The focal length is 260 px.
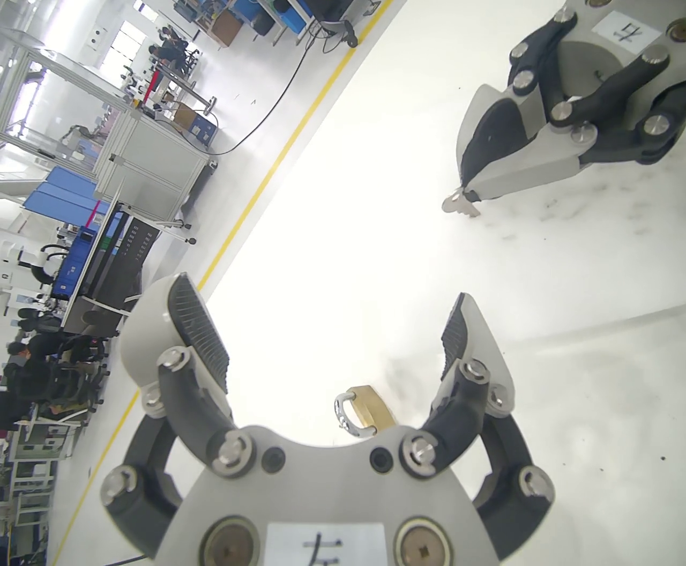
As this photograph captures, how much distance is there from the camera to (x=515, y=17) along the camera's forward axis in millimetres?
246

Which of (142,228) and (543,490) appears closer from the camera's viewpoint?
(543,490)

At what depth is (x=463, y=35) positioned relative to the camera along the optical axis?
282 millimetres

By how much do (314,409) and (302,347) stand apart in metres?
0.071

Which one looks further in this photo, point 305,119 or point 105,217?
point 105,217

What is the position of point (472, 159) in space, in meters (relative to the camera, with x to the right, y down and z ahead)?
(0.072, -0.064, 0.130)

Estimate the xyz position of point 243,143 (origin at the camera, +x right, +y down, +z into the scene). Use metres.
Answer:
(-0.900, -1.389, 2.501)

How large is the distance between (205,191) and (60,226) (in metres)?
5.004

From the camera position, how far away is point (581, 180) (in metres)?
0.183

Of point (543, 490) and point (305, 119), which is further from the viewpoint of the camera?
point (305, 119)

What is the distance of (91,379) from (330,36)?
5144mm

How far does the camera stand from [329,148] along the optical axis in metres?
0.383

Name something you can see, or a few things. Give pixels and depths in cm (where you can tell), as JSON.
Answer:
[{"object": "silver key", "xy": [460, 205]}, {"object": "brass padlock", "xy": [368, 410], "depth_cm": 21.3}]

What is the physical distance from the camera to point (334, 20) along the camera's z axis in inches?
68.85

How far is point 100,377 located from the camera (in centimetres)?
352.6

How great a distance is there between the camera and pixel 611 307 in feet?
0.520

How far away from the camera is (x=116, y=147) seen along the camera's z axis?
229.9 centimetres

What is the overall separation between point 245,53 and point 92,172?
2703 mm
